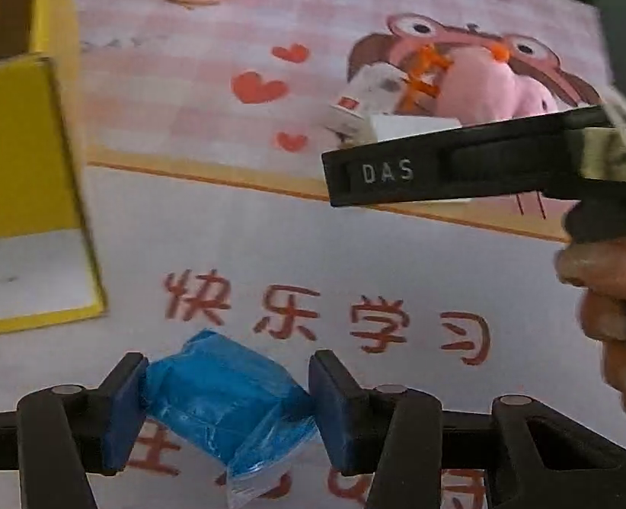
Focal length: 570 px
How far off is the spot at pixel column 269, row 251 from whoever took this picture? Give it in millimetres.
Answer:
244mm
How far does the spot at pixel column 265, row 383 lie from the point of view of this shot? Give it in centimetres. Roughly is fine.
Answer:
13cm
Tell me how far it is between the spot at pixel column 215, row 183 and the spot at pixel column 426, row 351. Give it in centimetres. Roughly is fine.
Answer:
13cm
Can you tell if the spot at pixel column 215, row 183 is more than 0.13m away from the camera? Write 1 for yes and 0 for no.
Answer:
1
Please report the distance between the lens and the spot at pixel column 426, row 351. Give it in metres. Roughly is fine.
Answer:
0.22m
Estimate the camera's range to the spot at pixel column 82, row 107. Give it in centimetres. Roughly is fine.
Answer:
29cm
